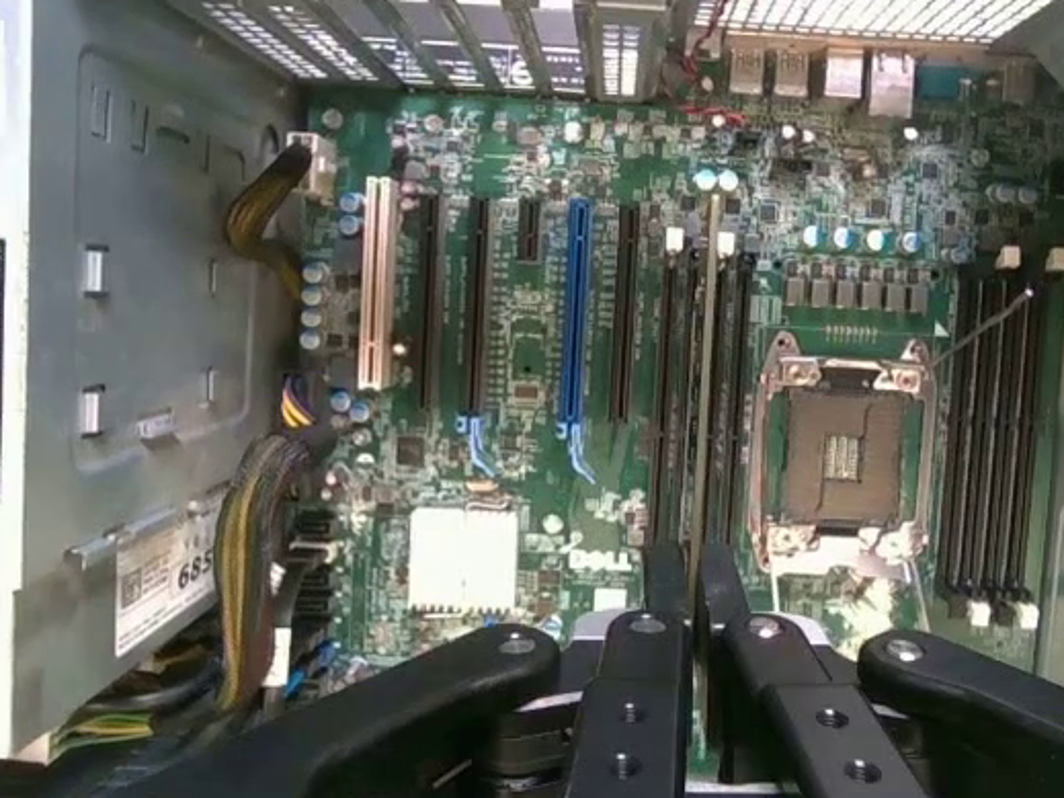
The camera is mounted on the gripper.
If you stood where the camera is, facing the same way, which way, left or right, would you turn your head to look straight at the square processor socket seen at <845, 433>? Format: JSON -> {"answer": "right"}
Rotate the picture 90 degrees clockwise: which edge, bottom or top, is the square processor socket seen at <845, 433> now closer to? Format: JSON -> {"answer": "bottom"}
